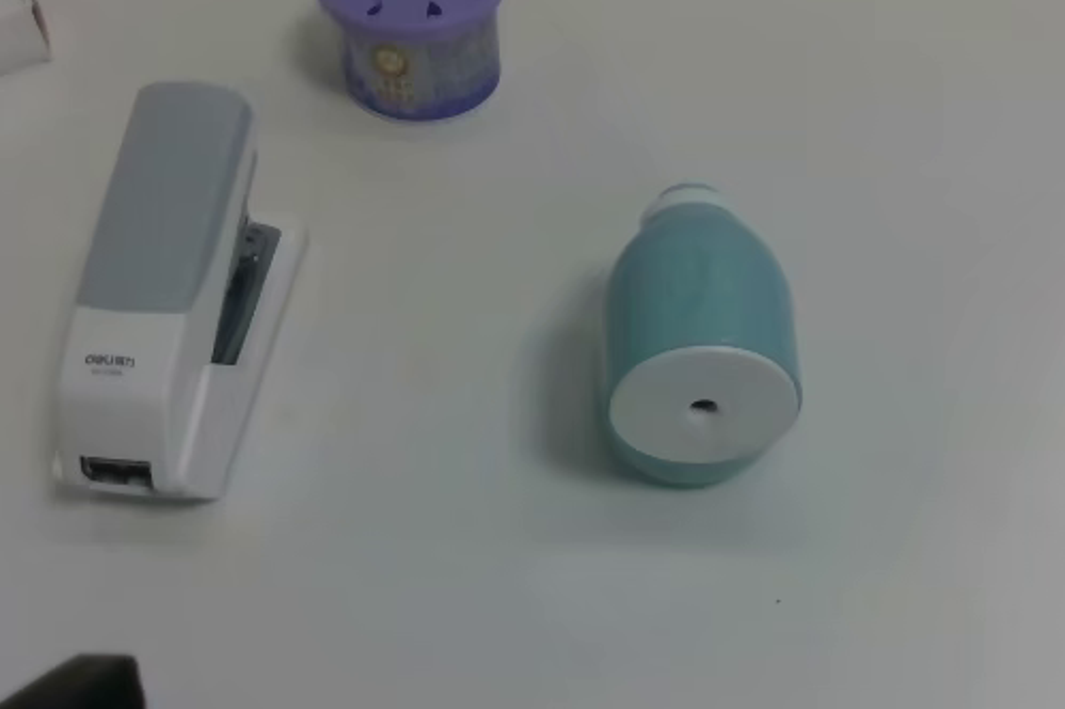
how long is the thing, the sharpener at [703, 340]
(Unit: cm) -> Approximately 10.2 centimetres.
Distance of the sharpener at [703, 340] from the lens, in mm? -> Approximately 378 millimetres.
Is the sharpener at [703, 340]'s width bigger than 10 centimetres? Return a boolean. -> False
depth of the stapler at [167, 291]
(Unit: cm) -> It's about 41.0 centimetres away.
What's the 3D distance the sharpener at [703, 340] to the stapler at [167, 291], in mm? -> It's about 171 millimetres.
